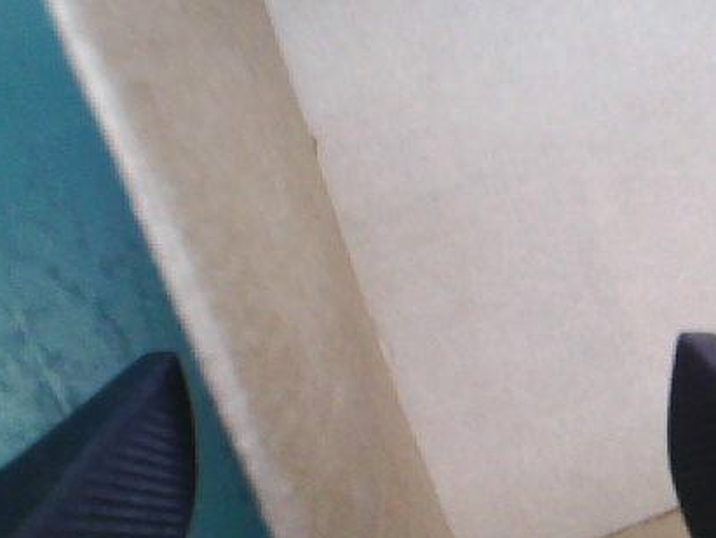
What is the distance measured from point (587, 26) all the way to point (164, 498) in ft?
0.47

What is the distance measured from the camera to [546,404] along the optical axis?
221 millimetres

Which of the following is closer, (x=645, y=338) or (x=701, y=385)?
(x=701, y=385)

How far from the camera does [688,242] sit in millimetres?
210

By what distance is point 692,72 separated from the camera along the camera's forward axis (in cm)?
20.0

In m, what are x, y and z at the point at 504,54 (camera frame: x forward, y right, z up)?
(0.201, 0.035, 0.051)

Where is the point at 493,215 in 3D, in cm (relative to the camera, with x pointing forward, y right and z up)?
(21.0, 3.3, 1.3)

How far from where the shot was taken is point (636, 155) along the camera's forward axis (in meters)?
0.21

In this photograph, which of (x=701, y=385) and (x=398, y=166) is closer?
(x=701, y=385)

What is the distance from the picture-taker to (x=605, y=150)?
20.6cm

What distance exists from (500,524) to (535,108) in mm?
107

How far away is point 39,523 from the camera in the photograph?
0.08 m

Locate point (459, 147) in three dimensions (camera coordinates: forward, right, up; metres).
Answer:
(0.206, 0.024, 0.030)

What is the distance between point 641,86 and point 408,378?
0.303ft

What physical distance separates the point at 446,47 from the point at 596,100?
0.04 m

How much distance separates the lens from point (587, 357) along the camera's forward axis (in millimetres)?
218

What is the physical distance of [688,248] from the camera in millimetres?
210

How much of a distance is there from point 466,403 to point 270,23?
0.346 ft

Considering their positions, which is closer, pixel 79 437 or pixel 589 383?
pixel 79 437

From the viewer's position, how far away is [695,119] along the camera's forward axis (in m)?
0.20
